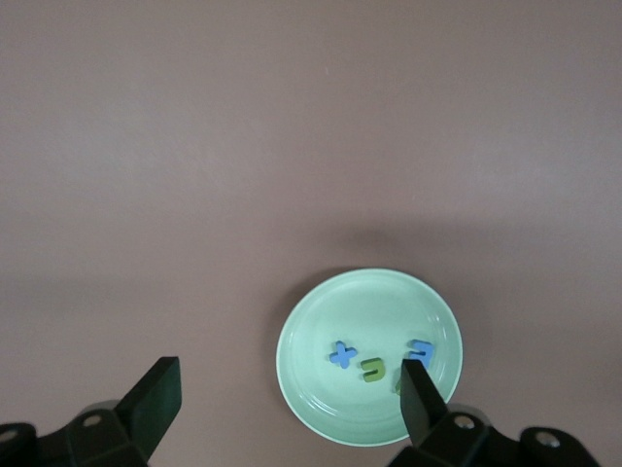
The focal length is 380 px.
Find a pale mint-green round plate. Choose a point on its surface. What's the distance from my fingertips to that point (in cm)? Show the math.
Where the fingertips would meet: at (290, 380), depth ≈ 16.4 cm
Pale mint-green round plate: at (372, 310), depth ≈ 41.8 cm
Forward = object depth - fingertip depth = 41.8 - 16.4 = 25.4 cm
Right of the fingertips ≈ 7.5 cm
Down from the fingertips ≈ 1.9 cm
Distance = sqrt(forward^2 + right^2 + down^2) = sqrt(25.4^2 + 7.5^2 + 1.9^2) = 26.6 cm
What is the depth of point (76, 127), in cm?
37.8
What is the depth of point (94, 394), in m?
0.415
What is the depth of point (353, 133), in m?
0.396
